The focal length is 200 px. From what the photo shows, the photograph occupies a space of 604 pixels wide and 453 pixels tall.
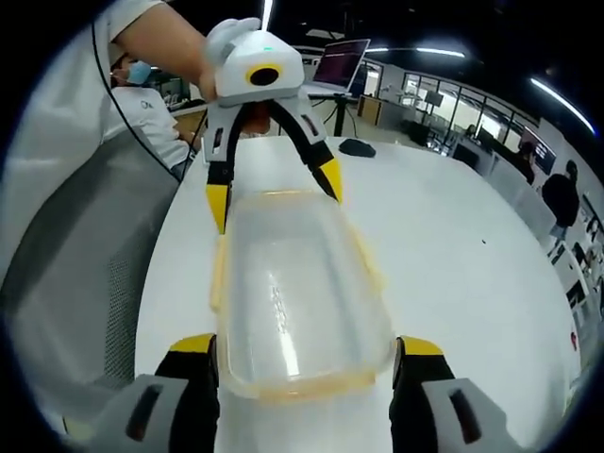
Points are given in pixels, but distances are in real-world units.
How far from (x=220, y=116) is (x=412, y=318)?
300mm

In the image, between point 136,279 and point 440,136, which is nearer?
point 136,279

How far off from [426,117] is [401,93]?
92.4 centimetres

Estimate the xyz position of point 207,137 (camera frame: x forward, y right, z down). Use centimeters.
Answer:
(16.0, -9.4, -10.2)

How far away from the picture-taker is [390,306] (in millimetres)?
201

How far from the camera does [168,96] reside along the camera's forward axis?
11.555 feet

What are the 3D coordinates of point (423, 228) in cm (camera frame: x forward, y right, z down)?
(30.0, 20.9, -2.1)

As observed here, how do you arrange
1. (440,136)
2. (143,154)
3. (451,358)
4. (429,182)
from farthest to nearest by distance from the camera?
(440,136)
(429,182)
(143,154)
(451,358)

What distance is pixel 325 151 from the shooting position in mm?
190

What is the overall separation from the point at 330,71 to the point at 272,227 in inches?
30.36

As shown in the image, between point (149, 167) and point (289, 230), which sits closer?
point (289, 230)

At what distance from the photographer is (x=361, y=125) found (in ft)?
12.762

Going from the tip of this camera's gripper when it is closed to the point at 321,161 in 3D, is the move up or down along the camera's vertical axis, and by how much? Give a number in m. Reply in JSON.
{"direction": "up", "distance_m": 0.136}

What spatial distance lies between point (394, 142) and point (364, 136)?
0.641 metres

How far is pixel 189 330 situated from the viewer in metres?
0.163

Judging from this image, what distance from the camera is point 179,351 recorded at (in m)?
0.073

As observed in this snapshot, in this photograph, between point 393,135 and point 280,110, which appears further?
point 393,135

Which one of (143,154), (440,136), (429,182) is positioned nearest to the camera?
(143,154)

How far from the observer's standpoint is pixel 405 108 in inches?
143.19

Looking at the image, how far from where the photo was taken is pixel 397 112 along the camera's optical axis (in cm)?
373.7

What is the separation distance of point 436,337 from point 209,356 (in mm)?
229

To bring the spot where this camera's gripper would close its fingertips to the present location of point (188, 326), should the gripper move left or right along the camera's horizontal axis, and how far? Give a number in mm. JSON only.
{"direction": "left", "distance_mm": 129}

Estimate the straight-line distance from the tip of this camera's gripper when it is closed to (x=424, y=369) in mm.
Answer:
78

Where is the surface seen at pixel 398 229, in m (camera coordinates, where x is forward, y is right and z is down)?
(0.291, 0.153, -0.018)

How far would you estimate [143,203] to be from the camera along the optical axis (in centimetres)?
25.7

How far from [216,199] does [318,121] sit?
132 millimetres

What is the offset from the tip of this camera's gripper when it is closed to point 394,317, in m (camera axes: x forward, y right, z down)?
(0.064, 0.089, 0.029)
